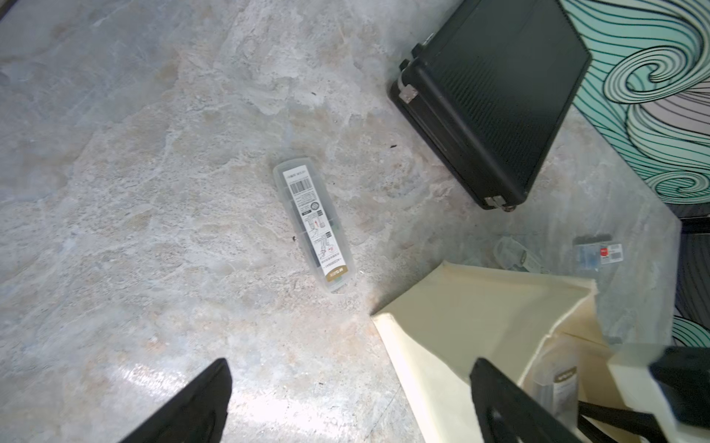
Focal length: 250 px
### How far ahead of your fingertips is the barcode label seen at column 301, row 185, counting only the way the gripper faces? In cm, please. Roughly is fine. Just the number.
18

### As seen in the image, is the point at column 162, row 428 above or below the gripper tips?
below

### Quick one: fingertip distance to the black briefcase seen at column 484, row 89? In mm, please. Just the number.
326

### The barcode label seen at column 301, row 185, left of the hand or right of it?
left

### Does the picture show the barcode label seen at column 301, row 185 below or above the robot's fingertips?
above

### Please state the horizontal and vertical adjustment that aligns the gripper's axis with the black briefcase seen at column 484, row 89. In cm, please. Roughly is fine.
16 right, 9 up

